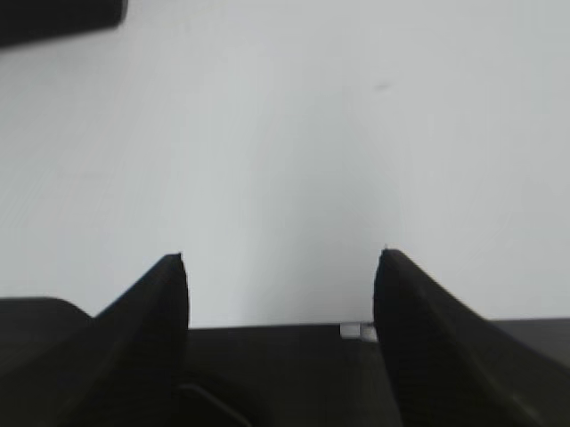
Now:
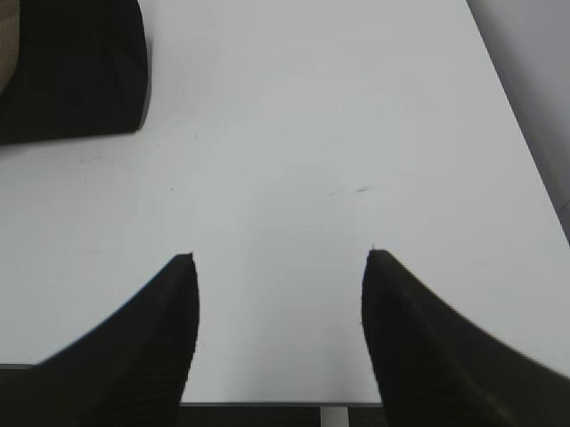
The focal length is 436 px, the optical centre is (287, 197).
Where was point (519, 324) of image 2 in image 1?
[552, 224]
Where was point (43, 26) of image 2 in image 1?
out of view
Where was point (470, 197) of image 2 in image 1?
[511, 76]
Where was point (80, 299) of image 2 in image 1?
[76, 218]
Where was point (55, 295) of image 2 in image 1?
[50, 215]
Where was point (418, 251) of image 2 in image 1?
[443, 147]
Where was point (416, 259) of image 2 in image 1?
[441, 156]
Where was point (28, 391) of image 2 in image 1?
on the gripper
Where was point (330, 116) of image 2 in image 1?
out of view
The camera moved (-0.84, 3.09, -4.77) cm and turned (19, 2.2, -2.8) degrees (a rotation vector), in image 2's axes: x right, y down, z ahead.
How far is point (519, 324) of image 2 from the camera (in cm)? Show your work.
Same point in image 1: (552, 224)
Lens distortion: small
With the camera's turn undone = (552, 224) rotated by (-19, -2.2, 2.8) degrees = (545, 389)
Disparity in y = 389 - 324 = 65 px
Pixels from centre = 389 - 197 = 192 px
Depth = (focal length * move down - pixels from centre * move ahead) / disparity = (436 * 3.09 - 192 * (-4.77)) / 65 = (1347.24 - (-915.84)) / 65 = 2263.08 / 65 = 34.8 cm
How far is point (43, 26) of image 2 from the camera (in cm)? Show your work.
Same point in image 1: out of view, so can't triangulate
Depth by eye ~ 34.4 cm
